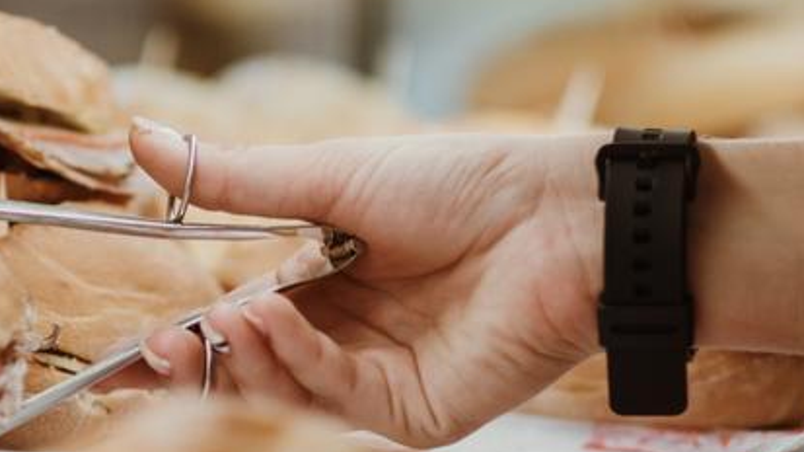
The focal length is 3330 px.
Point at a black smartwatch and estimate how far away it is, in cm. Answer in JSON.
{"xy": [647, 269], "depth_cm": 86.9}
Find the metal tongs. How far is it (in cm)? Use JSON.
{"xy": [121, 225], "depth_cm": 82.7}
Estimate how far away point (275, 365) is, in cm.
86.0
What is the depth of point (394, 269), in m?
0.904
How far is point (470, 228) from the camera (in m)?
0.891
